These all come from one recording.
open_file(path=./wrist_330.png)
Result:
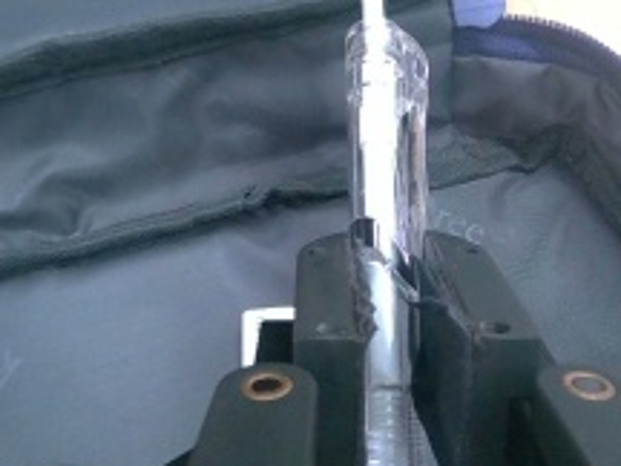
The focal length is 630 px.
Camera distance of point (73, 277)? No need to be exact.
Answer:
The depth is 15 centimeters.
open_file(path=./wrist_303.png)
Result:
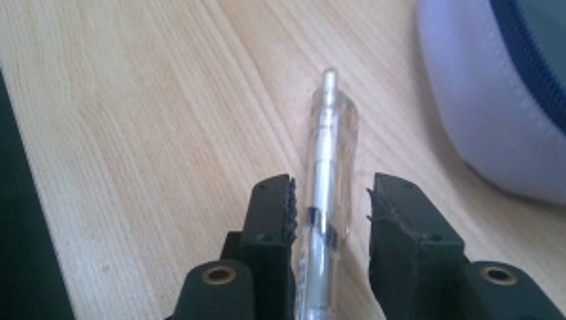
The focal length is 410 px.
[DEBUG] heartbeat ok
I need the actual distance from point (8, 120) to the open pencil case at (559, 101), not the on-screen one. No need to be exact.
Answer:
Estimated: 27 centimeters.
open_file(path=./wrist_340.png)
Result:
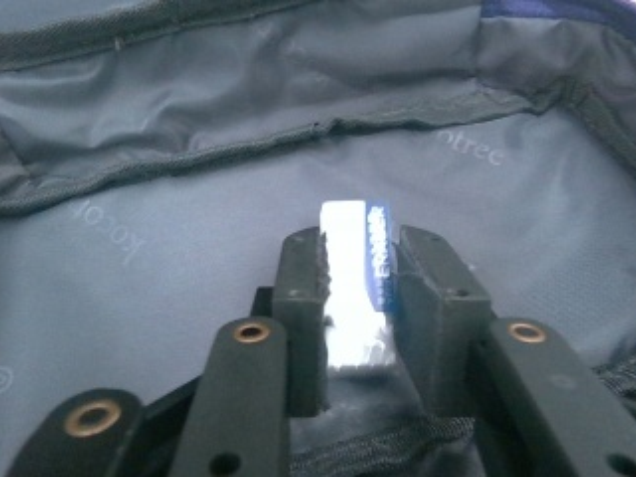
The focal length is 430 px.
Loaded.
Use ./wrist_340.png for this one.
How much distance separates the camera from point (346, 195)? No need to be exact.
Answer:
Looks like 13 centimeters.
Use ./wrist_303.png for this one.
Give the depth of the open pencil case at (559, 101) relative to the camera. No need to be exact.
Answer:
Around 10 centimeters.
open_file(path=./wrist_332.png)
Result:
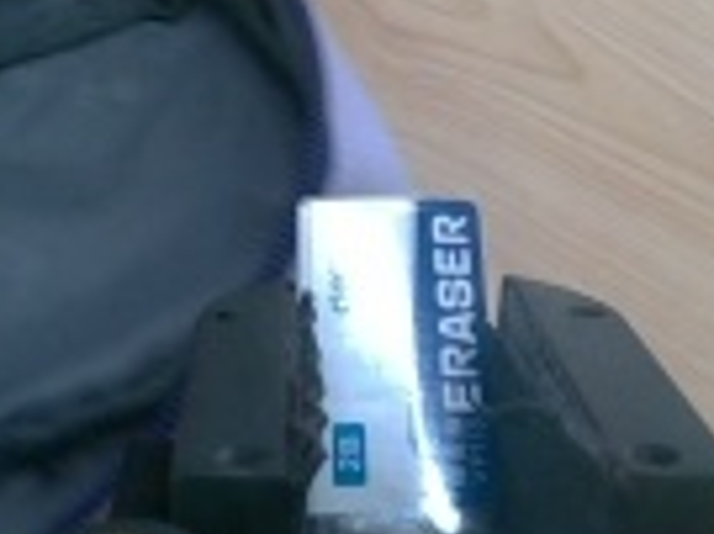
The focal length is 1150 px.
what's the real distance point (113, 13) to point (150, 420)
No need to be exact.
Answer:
Approximately 9 centimeters.
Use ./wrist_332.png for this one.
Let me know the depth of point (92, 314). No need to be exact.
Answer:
The depth is 20 centimeters.
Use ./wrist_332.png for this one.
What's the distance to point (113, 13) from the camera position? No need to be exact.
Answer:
24 centimeters from the camera.
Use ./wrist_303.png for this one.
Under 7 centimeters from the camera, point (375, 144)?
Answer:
No
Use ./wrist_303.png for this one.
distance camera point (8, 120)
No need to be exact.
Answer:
25 centimeters from the camera.
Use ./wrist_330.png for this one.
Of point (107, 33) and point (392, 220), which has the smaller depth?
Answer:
The nearer one is point (392, 220).
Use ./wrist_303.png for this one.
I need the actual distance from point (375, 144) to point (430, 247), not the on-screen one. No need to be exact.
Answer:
Around 7 centimeters.
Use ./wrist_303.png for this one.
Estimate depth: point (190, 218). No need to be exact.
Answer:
13 centimeters from the camera.
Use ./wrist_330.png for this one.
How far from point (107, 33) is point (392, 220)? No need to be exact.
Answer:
It comes to 8 centimeters.
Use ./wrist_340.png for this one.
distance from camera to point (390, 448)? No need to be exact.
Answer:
Its depth is about 10 centimeters.
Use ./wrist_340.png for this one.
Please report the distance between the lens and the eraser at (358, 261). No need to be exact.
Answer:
10 centimeters, roughly.
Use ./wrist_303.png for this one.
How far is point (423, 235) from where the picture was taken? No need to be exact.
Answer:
7 centimeters or so.
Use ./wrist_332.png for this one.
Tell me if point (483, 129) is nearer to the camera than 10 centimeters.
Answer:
No
